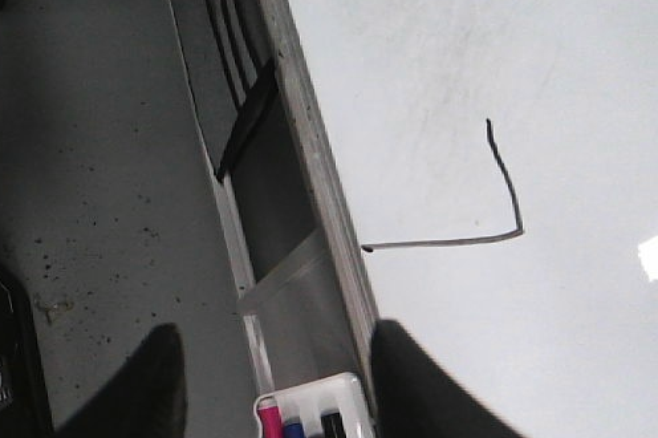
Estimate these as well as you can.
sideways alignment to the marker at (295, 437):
right 1.2 centimetres
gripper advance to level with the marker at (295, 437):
29.2 centimetres
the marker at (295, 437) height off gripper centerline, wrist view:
down 27.1 centimetres
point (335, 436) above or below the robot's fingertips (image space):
below
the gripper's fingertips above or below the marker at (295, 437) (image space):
above
